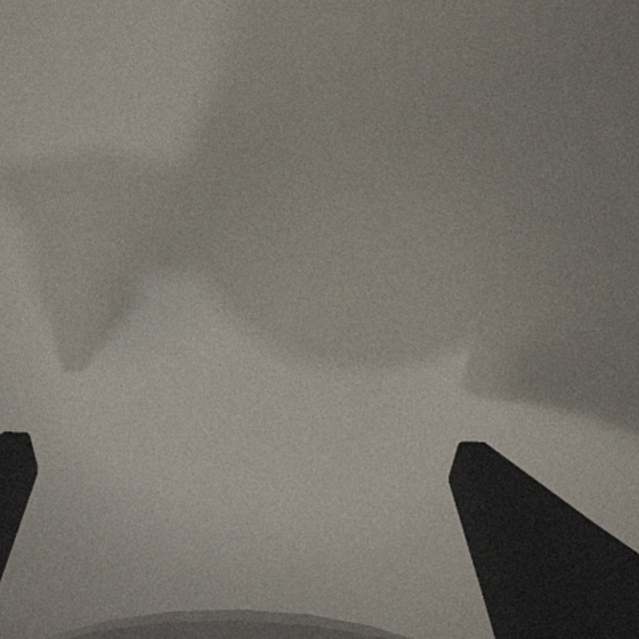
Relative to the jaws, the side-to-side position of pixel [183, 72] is 1 cm to the left.
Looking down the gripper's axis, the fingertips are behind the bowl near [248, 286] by 2 cm.
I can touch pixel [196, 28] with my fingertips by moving 1 cm to the left, 7 cm up and 1 cm forward.
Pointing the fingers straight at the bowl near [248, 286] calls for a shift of 0 cm to the right and 3 cm up.
